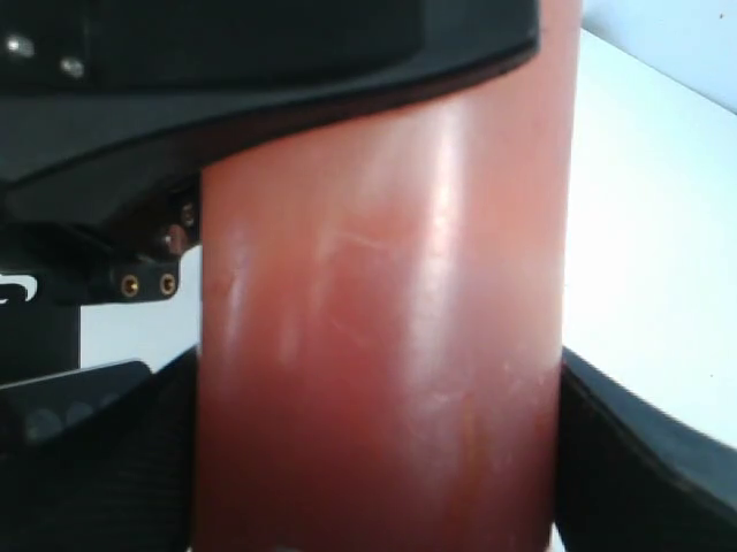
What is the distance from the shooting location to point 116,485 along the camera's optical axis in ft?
0.216

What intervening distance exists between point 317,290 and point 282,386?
14 mm

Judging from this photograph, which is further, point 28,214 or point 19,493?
point 28,214

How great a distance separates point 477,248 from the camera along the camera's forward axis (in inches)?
3.30

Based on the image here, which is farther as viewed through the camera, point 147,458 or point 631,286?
point 631,286

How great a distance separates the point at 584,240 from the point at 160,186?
32.8 centimetres

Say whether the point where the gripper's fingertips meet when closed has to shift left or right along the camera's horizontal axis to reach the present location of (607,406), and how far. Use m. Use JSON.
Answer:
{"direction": "right", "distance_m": 0.035}

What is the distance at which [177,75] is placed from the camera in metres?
0.079

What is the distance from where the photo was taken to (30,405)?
14.1 centimetres

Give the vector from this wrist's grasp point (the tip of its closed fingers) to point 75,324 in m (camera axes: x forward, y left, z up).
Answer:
(0.054, 0.091, 0.012)

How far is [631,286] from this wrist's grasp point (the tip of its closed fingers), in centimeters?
27.2

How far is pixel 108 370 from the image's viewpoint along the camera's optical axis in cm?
16.5

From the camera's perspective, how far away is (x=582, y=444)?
85 millimetres

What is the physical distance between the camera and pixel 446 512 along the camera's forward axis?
0.082m

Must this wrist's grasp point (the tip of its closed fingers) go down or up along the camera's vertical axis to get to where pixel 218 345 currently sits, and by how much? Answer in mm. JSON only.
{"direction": "up", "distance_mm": 20}

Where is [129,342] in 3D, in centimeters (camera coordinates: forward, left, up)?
(36.2, 15.1, -5.7)

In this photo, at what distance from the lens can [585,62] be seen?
1.639 ft

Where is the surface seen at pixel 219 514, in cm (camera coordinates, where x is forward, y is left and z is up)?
(8.7, 2.3, -4.0)

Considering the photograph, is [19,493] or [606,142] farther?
[606,142]

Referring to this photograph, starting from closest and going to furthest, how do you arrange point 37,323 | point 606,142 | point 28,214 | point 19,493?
point 19,493 → point 28,214 → point 37,323 → point 606,142

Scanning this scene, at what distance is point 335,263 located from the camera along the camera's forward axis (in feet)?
0.265

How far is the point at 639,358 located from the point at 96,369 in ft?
0.888

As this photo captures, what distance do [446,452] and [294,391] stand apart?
24mm

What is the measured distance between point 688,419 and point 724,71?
27.2cm

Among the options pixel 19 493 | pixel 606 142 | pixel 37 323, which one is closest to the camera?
pixel 19 493

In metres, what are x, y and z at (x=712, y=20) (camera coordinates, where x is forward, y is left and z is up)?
(0.406, -0.244, 0.165)

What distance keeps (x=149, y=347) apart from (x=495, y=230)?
1.050ft
